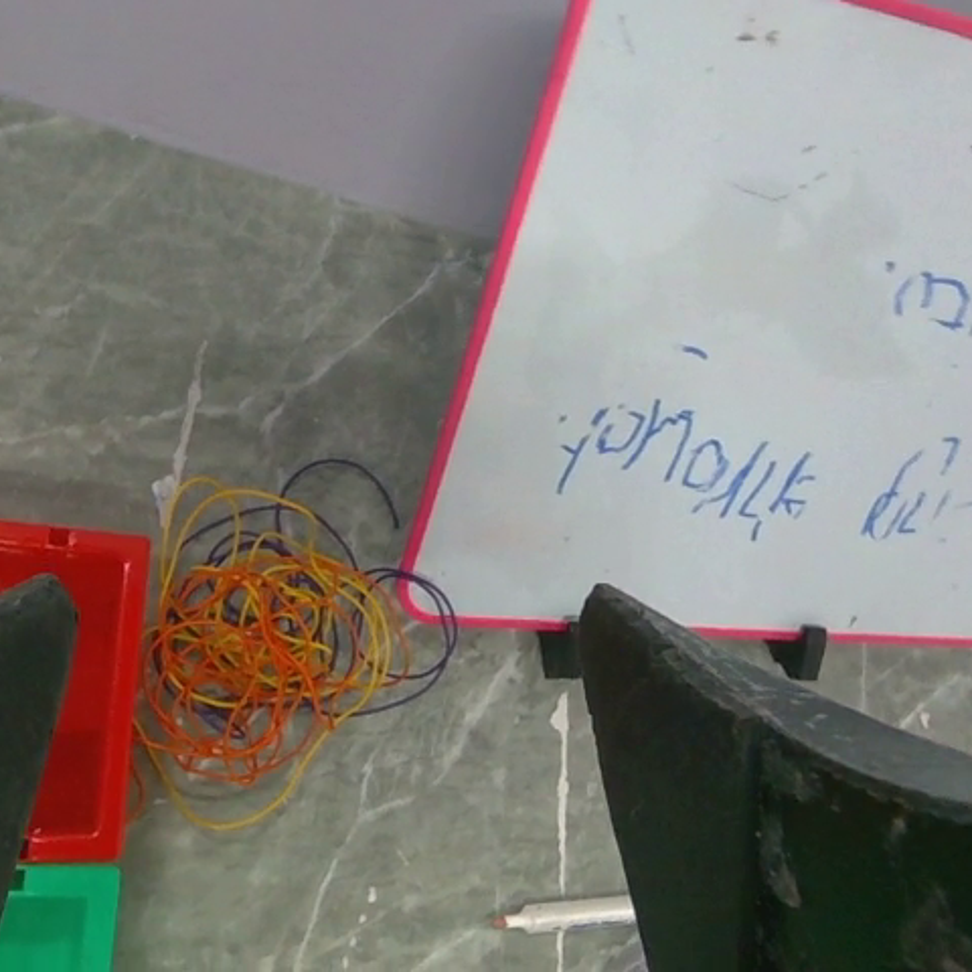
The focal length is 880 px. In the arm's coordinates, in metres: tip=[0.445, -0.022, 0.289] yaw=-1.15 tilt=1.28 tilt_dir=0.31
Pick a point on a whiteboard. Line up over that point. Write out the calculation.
Whiteboard: at (835, 395)
Where the gripper would land: (142, 740)
Error right in the picture: about 0.284 m
Error up in the picture: about 0.151 m
Picture right, in the arm's axes = (cos(yaw), sin(yaw)) = (cos(-1.15), sin(-1.15)) = (0.408, -0.913)
Picture up, in the arm's axes = (-sin(yaw), cos(yaw)) = (0.913, 0.408)
Move = error right * picture right + error up * picture up = 0.284 * (0.408, -0.913) + 0.151 * (0.913, 0.408) = (0.254, -0.198) m
New position = tip + move = (0.445, -0.022) + (0.254, -0.198) = (0.699, -0.220) m
Length of the move = sqrt(0.254^2 + (-0.198)^2) = 0.322 m
Already lined up (within 0.02 m)? 0.322 >= 0.02, so no
